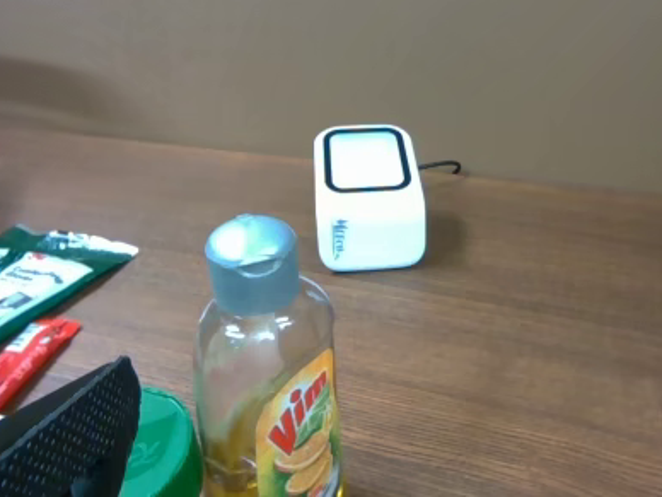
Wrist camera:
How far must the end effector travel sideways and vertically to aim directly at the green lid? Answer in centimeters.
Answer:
9.0 centimeters to the left, 10.6 centimeters down.
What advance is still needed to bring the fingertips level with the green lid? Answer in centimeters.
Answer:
7.2 centimeters.
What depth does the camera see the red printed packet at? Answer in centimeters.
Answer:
35.8 centimeters.
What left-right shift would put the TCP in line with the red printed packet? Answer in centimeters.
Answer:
24.9 centimeters to the left.
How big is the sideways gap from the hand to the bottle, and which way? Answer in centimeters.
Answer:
5.1 centimeters to the left.
